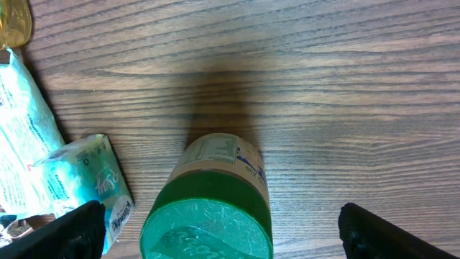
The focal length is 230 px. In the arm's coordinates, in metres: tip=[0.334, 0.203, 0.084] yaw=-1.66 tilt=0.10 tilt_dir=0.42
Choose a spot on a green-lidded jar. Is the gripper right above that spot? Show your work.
Green-lidded jar: at (208, 223)
Where the gripper would land: (228, 206)
Offset right in the picture ≈ -0.008 m
Offset up in the picture ≈ -0.008 m
Picture right, in the arm's axes = (cos(yaw), sin(yaw)) = (cos(-1.66), sin(-1.66)) = (-0.089, -0.996)
Picture up, in the arm's axes = (-sin(yaw), cos(yaw)) = (0.996, -0.089)
Move = offset right * picture right + offset up * picture up = -0.008 * (-0.089, -0.996) + (-0.008) * (0.996, -0.089) = (-0.007, 0.009) m
Goal = tip + move = (0.334, 0.203) + (-0.007, 0.009) = (0.327, 0.212) m
Distance to move = sqrt((-0.007)^2 + 0.009^2) = 0.011 m
Lined up (within 0.02 m)? 0.011 < 0.02, so yes
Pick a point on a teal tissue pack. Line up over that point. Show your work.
Teal tissue pack: at (79, 175)
Where the gripper would land: (228, 206)
Offset right in the picture ≈ -0.099 m
Offset up in the picture ≈ -0.015 m (measured parallel to the ground, though from here the point appears above the landing spot)
Picture right, in the arm's axes = (cos(yaw), sin(yaw)) = (cos(-1.66), sin(-1.66)) = (-0.089, -0.996)
Picture up, in the arm's axes = (-sin(yaw), cos(yaw)) = (0.996, -0.089)
Move = offset right * picture right + offset up * picture up = -0.099 * (-0.089, -0.996) + (-0.015) * (0.996, -0.089) = (-0.006, 0.100) m
Goal = tip + move = (0.334, 0.203) + (-0.006, 0.100) = (0.328, 0.303) m
Distance to move = sqrt((-0.006)^2 + 0.100^2) = 0.100 m
Lined up already (within 0.02 m)? 0.100 >= 0.02, so no
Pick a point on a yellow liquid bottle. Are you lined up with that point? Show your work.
Yellow liquid bottle: at (15, 19)
Where the gripper would land: (228, 206)
Offset right in the picture ≈ -0.145 m
Offset up in the picture ≈ 0.081 m
Picture right, in the arm's axes = (cos(yaw), sin(yaw)) = (cos(-1.66), sin(-1.66)) = (-0.089, -0.996)
Picture up, in the arm's axes = (-sin(yaw), cos(yaw)) = (0.996, -0.089)
Move = offset right * picture right + offset up * picture up = -0.145 * (-0.089, -0.996) + 0.081 * (0.996, -0.089) = (0.094, 0.137) m
Goal = tip + move = (0.334, 0.203) + (0.094, 0.137) = (0.428, 0.340) m
Distance to move = sqrt(0.094^2 + 0.137^2) = 0.166 m
Lined up (within 0.02 m)? 0.166 >= 0.02, so no
